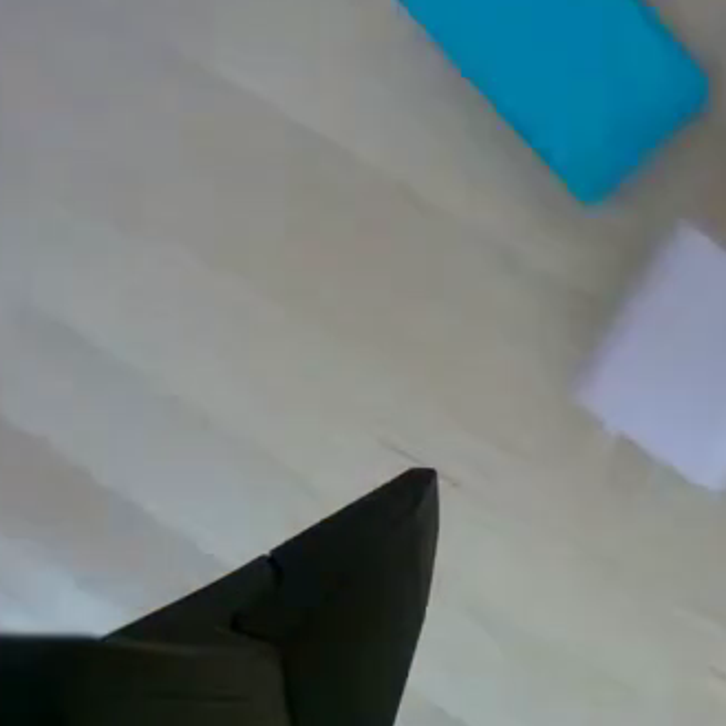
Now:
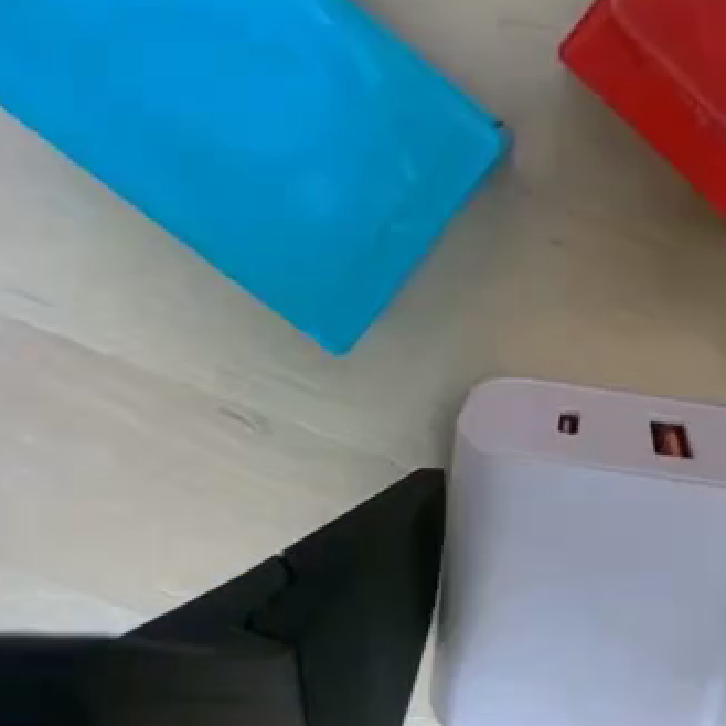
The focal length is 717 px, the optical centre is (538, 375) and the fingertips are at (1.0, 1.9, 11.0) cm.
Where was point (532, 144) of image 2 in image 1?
[723, 92]
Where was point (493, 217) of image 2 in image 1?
[694, 142]
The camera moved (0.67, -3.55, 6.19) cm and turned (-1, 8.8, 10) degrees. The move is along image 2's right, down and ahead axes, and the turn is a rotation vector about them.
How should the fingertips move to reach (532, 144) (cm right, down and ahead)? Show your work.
In image 1: (723, 92)
Lens distortion: small
With the camera's turn undone = (723, 92) rotated by (1, -8.8, -10) degrees = (559, 66)
Shift in y = 66 − 144 = -78 px
Pixels from centre = 66 − 375 = -309 px
Depth = (focal length × move down − pixels from centre × move ahead) ÷ shift = (717 × (-3.55) − (-309) × 6.19) ÷ (-78) = (-2545.35 − (-1912.71)) ÷ (-78) = -632.64 ÷ (-78) = 8.1 cm
Right of the camera = (x − centre x) × depth ÷ focal length = (532 − 538) × 8.1 ÷ 717 = -0.1 cm
Down from the camera = (y − centre y) × depth ÷ focal length = (144 − 375) × 8.1 ÷ 717 = -2.6 cm
From the fingertips = (right, down, depth) − fingertips = (-0.1, -2.6, 8.1) − (1.0, 1.9, 11.0) = (-1.1, -4.5, -2.9) cm
Between the fingers? no
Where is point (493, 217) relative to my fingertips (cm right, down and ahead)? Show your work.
In image 1: (694, 142)
Lens distortion: small
With the camera's turn undone = (694, 142) rotated by (1, -8.8, -10) degrees = (540, 118)
Shift in y = 118 − 217 = -99 px
Pixels from centre = 118 − 375 = -257 px
Depth = (focal length × move down − pixels from centre × move ahead) ÷ shift = (717 × (-3.55) − (-257) × 6.19) ÷ (-99) = (-2545.35 − (-1590.83)) ÷ (-99) = -954.52 ÷ (-99) = 9.6 cm
Right of the camera = (x − centre x) × depth ÷ focal length = (493 − 538) × 9.6 ÷ 717 = -0.6 cm
Down from the camera = (y − centre y) × depth ÷ focal length = (217 − 375) × 9.6 ÷ 717 = -2.1 cm
From the fingertips = (right, down, depth) − fingertips = (-0.6, -2.1, 9.6) − (1.0, 1.9, 11.0) = (-1.6, -4.0, -1.4) cm
Between the fingers? no
